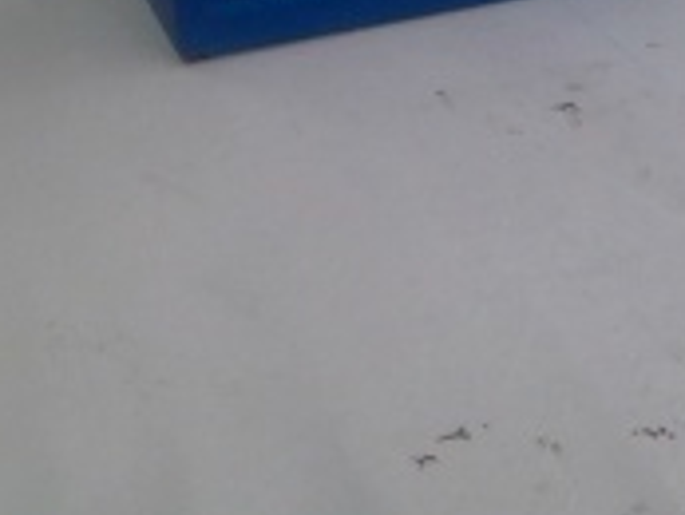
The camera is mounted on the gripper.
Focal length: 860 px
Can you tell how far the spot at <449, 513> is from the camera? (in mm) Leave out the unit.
195
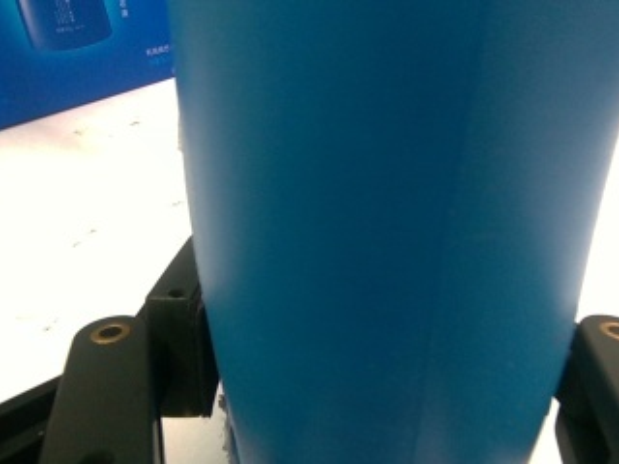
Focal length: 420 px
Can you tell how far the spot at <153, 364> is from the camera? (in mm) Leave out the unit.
70
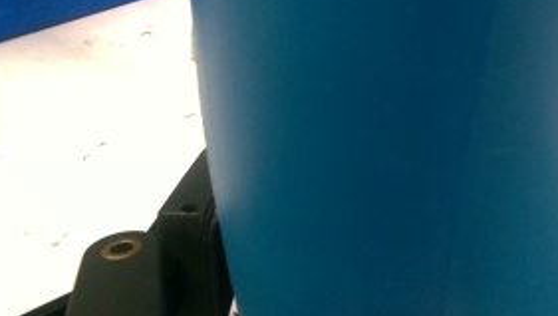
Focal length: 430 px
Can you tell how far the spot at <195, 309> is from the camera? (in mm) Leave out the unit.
83
